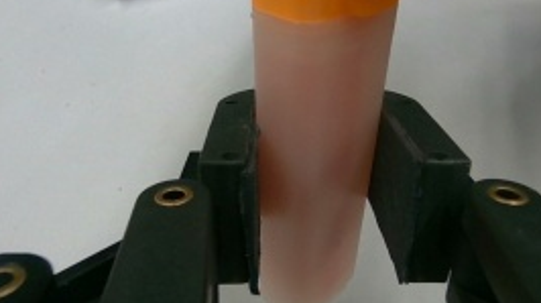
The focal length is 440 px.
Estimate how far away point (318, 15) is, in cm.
6.9
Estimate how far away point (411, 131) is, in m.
0.087
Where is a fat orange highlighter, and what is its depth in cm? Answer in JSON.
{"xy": [322, 5], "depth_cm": 6.8}
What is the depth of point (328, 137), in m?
0.084
